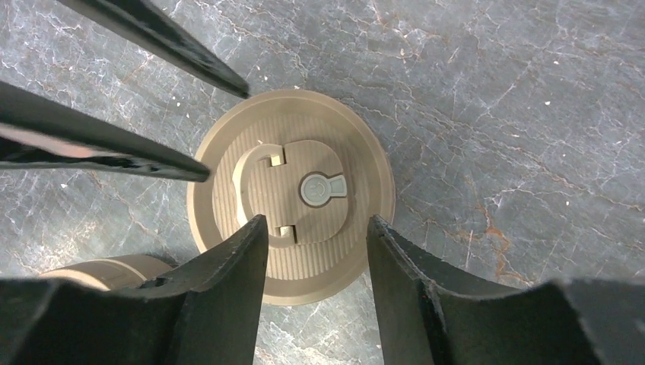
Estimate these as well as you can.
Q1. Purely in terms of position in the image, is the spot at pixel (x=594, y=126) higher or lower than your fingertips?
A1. In the image, the spot at pixel (x=594, y=126) appears higher than the fingertips.

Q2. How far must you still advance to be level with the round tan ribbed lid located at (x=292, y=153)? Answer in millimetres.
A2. Around 42 millimetres forward.

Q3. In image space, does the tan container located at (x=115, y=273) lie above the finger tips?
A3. No.

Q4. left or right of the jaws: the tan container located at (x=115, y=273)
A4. Left, judging by the image.

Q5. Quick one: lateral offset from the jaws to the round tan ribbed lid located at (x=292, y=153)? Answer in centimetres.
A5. Something like 1.4 centimetres to the left.

